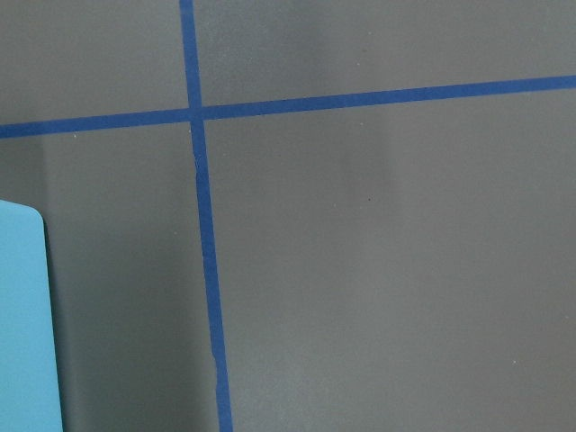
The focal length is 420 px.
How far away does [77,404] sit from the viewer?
0.309m

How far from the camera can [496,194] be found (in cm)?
32.8

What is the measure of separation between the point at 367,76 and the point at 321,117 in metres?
0.048

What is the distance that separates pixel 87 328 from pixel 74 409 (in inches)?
2.38

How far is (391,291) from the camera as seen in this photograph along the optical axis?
0.323 metres

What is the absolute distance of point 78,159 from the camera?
31.2cm

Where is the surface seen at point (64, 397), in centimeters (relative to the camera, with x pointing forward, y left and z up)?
(30.9, 16.7, -13.7)

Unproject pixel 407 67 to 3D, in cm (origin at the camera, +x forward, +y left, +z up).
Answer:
(32.6, -9.4, 11.6)

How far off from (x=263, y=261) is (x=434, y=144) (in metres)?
0.162

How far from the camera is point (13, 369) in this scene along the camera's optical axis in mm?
248

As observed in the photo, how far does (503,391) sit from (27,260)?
0.364 m

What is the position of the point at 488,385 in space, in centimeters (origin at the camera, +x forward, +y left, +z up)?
(32.5, -15.7, -13.5)

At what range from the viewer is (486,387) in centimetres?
32.5

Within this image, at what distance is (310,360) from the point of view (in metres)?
0.319

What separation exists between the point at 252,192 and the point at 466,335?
0.201m

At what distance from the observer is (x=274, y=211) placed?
1.048 ft

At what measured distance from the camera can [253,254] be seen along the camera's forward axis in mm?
318

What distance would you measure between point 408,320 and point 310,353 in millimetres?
80
